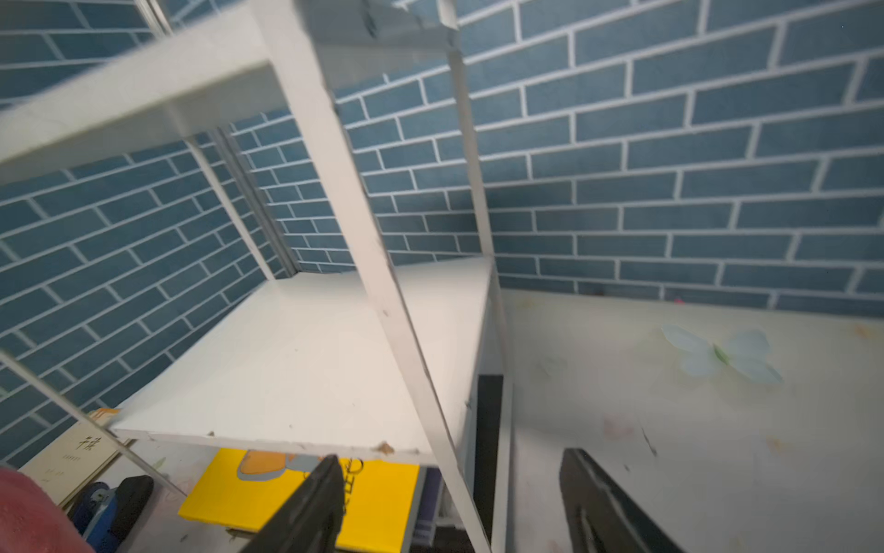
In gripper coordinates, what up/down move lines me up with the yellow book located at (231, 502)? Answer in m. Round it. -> down: 0.17
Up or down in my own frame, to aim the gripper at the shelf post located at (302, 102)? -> up
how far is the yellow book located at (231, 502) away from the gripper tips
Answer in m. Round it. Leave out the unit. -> 0.26
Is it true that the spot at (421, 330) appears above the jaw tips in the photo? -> yes
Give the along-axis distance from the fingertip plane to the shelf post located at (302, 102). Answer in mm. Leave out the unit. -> 31
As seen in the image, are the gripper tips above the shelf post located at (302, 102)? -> no
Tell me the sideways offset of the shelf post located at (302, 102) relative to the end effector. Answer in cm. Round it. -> left: 4
